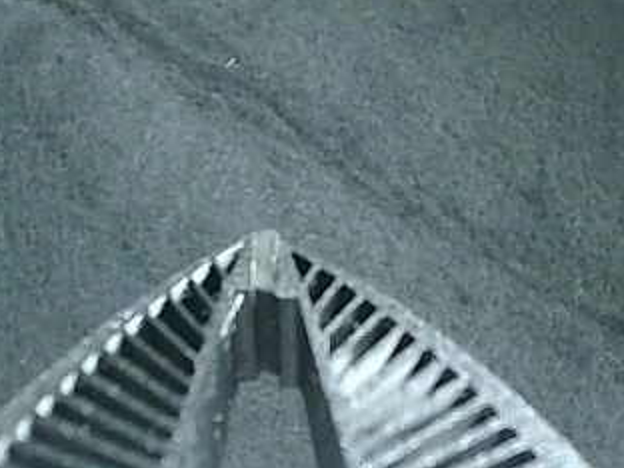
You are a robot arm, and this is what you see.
<question>The point at (3, 221) closer than the point at (543, 165)? Write 1 for yes and 0 for no.</question>
<answer>1</answer>
<question>Is the point at (563, 285) nearer the camera than the point at (55, 59) is? Write 1 for yes and 0 for no.</question>
<answer>0</answer>
<question>distance camera the point at (611, 405)
Measure in mm. Roughly is fine. Reply in plain English.</question>
<answer>Looks like 226 mm.</answer>
<question>Please determine how far apart the point at (563, 285) and the point at (55, 59) are. Measure in mm. Roughly is fine. Reply in plain English.</question>
<answer>Around 135 mm.</answer>
<question>I want to know how far the point at (343, 149) is from the camera. Measure in mm. Roughly is fine. Reply in plain English.</question>
<answer>About 220 mm from the camera.</answer>
<question>Estimate the distance from the camera to the point at (167, 267). Measure in mm. Roughly is fine. Reply in plain English.</question>
<answer>That's 194 mm.</answer>
